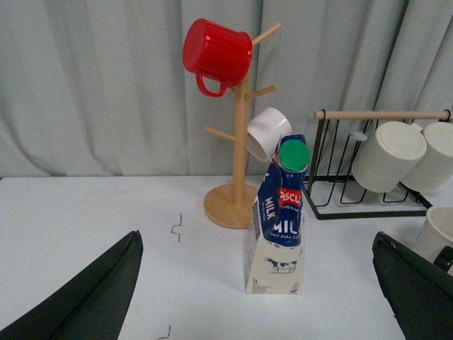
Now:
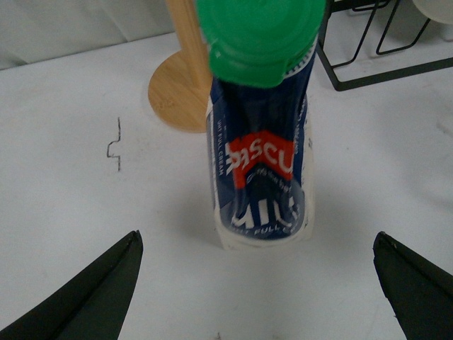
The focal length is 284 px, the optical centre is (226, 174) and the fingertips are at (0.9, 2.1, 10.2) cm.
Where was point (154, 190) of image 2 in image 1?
[201, 255]
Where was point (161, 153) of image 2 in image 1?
[207, 235]
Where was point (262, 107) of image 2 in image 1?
[291, 179]
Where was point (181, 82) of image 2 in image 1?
[225, 200]
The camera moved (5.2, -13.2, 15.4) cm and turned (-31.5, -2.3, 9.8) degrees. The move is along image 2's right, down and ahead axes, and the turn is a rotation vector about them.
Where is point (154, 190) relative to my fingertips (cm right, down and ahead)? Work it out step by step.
Same point in image 1: (201, 255)
Lens distortion: small
Corrected for the turn = (201, 255) rotated by (31.5, 2.3, -9.8) degrees = (213, 98)
Parallax in y = 98 - 190 = -92 px
Pixels from centre = 98 - 174 = -76 px
Depth = (focal length * move down - pixels from centre * move ahead) / parallax = (284 * (-13.2) - (-76) * 15.4) / (-92) = (-3748.8 - (-1170.4)) / (-92) = -2578.4 / (-92) = 28.0 cm
Right of the camera = (x - centre x) * depth / focal length = (154 - 226) * 28.0 / 284 = -7.1 cm
Down from the camera = (y - centre y) * depth / focal length = (190 - 174) * 28.0 / 284 = 1.6 cm
Offset = (right, down, depth) - fingertips = (-7.1, 1.6, 28.0) - (0.9, 2.1, 10.2) = (-8.0, -0.5, 17.8) cm
Between the fingers? no
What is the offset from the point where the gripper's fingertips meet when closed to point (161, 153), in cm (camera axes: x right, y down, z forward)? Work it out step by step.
Same point in image 1: (207, 235)
Lens distortion: small
Corrected for the turn = (207, 235) rotated by (31.5, 2.3, -9.8) degrees = (215, 76)
Parallax in y = 76 - 153 = -77 px
Pixels from centre = 76 - 174 = -98 px
Depth = (focal length * move down - pixels from centre * move ahead) / parallax = (284 * (-13.2) - (-98) * 15.4) / (-77) = (-3748.8 - (-1509.2)) / (-77) = -2239.6 / (-77) = 29.1 cm
Right of the camera = (x - centre x) * depth / focal length = (161 - 226) * 29.1 / 284 = -6.7 cm
Down from the camera = (y - centre y) * depth / focal length = (153 - 174) * 29.1 / 284 = -2.2 cm
Offset = (right, down, depth) - fingertips = (-6.7, -2.2, 29.1) - (0.9, 2.1, 10.2) = (-7.6, -4.3, 18.9) cm
Between the fingers? no
